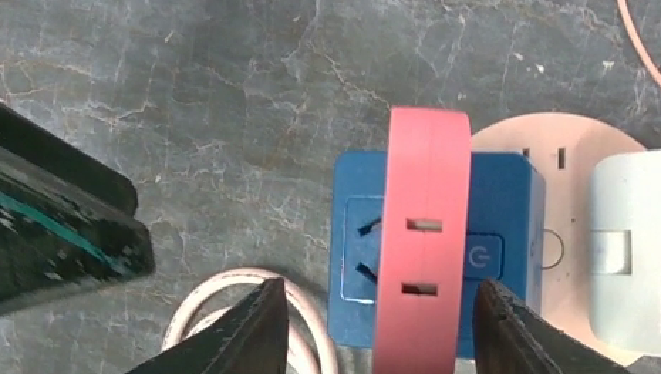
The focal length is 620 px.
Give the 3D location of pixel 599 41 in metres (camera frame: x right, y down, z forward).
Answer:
(0.109, -0.059, 0.242)

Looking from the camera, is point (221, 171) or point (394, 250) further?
point (221, 171)

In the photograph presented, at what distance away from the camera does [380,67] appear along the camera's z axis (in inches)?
10.94

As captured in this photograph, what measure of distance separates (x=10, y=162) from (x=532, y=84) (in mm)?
193

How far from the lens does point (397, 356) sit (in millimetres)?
119

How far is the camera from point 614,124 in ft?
0.778

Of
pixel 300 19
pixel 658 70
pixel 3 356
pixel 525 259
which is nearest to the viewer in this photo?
pixel 525 259

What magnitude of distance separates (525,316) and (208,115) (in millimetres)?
230

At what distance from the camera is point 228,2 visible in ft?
1.022

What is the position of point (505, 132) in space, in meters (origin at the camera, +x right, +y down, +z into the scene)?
(0.066, -0.020, 0.228)

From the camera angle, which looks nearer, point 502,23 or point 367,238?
point 367,238

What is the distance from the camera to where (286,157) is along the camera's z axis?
0.293 m

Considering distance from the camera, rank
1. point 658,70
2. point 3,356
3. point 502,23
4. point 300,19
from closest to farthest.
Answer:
point 658,70
point 502,23
point 300,19
point 3,356

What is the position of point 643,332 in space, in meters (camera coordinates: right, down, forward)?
(0.100, 0.046, 0.186)

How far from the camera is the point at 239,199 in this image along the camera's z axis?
0.301 metres

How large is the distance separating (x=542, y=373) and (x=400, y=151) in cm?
5.5

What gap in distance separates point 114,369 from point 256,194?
0.121 m

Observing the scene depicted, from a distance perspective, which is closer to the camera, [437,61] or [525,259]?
[525,259]

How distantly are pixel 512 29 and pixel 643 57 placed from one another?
0.054m

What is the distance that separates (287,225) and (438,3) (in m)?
0.121

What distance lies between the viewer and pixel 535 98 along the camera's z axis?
0.250 m

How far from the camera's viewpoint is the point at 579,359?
0.090 metres

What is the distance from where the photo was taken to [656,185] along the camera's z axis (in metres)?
0.184
